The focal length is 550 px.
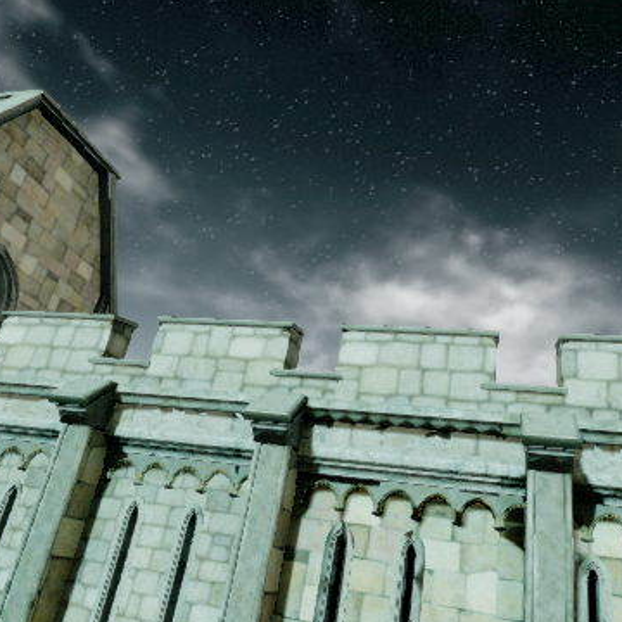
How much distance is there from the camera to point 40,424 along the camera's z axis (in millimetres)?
9363

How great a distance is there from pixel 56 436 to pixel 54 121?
9.88 meters

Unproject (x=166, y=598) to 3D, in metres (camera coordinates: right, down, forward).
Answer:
(-1.96, 4.00, 7.77)

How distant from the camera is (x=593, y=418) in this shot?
6755 mm

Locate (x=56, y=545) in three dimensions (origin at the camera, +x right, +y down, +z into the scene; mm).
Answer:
(-3546, 3331, 8105)

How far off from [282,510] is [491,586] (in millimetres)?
2848

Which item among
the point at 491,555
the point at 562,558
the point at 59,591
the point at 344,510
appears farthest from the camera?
the point at 59,591

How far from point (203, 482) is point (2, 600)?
116 inches

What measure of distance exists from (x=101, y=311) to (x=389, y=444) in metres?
12.5

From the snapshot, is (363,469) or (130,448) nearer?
(363,469)

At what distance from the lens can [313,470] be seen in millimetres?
7858

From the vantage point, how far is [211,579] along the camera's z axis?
7.68m

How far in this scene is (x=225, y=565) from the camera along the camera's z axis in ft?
25.3

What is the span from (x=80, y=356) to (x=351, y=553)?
5658 millimetres

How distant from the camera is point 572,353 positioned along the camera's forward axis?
24.0ft

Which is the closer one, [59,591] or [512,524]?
[512,524]

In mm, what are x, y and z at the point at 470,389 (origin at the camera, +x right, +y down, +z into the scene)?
(2260, 1123, 7528)

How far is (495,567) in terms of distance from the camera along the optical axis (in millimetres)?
6675

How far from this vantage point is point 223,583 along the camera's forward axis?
24.9 feet

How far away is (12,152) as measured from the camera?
1471cm

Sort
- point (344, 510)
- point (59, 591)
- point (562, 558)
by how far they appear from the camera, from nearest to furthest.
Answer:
point (562, 558), point (344, 510), point (59, 591)

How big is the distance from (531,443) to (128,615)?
19.5 feet

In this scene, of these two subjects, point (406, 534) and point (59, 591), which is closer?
point (406, 534)
